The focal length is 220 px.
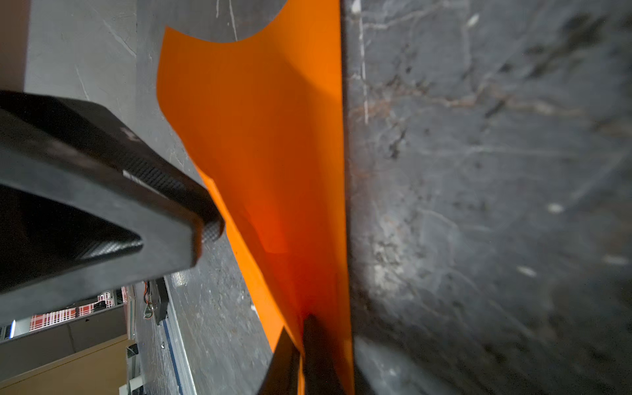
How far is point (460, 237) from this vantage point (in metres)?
0.055

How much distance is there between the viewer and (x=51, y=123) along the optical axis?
86 mm

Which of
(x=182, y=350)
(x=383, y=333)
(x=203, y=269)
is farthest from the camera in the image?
(x=182, y=350)

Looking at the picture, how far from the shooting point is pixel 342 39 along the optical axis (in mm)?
76

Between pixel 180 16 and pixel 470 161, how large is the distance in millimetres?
254

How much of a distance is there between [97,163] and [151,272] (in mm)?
33

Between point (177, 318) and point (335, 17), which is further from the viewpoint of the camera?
point (177, 318)

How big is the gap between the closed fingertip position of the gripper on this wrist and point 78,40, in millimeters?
599

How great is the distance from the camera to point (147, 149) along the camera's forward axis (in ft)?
0.300

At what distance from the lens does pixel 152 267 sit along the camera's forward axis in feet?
0.218

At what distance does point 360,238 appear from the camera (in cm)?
7.6

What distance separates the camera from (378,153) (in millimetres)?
69

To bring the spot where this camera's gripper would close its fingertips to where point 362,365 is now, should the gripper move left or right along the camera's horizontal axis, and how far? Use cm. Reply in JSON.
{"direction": "right", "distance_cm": 2.2}

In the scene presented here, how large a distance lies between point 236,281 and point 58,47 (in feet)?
1.801

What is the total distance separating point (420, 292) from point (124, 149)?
0.114 meters

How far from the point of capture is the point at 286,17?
0.297 ft

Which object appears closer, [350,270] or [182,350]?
[350,270]

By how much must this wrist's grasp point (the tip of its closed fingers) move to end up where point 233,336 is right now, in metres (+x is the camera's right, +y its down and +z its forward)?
(-0.048, 0.042, 0.064)

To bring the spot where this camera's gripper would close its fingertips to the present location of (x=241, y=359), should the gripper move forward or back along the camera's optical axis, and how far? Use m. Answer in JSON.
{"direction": "forward", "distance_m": 0.057}

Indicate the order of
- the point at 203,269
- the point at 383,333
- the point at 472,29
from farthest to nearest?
the point at 203,269
the point at 383,333
the point at 472,29

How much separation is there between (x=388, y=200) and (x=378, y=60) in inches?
1.58

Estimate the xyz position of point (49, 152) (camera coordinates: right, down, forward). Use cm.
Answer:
(-6.5, -1.1, 5.7)

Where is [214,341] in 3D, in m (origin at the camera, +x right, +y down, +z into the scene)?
(-0.075, 0.114, 0.188)

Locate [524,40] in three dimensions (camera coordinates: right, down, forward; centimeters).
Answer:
(4.5, -3.0, 4.5)

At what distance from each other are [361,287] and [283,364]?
0.109ft

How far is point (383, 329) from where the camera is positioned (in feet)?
0.236

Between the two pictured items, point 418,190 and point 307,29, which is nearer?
point 418,190
